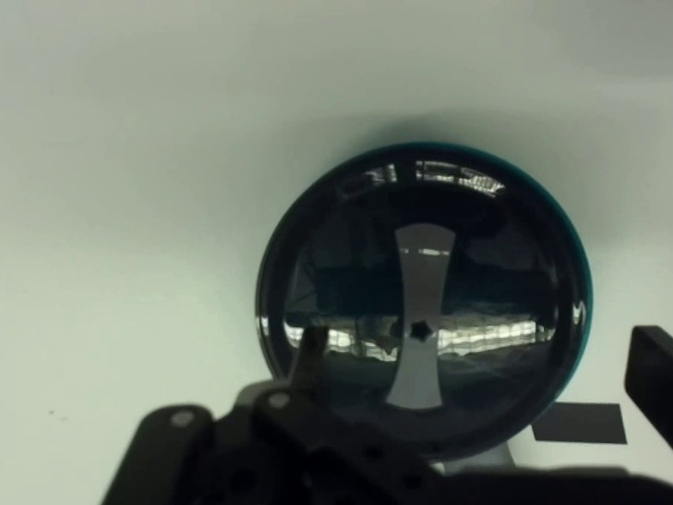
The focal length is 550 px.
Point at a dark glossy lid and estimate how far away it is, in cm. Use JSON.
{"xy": [425, 257], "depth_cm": 19.9}
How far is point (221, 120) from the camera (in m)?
0.208
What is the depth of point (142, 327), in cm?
23.3
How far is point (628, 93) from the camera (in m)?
0.194
